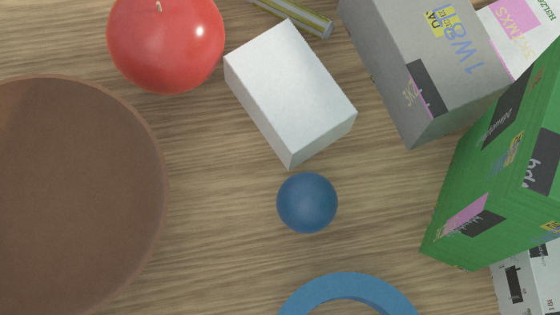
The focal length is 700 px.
At what distance from the camera does the spot at x=148, y=79 appear? Reply in plain English. The camera sees the spot at x=148, y=79 at a depth of 47.4 cm.
How far is the bowl near x=46, y=201 from me, looking through this camera? Reply in plain English. In this image, the depth of the bowl near x=46, y=201 is roughly 49.5 cm.
What's the range from the camera to the ball near x=307, y=202? Reply in plain English. In camera coordinates, the ball near x=307, y=202 has a depth of 46.4 cm.
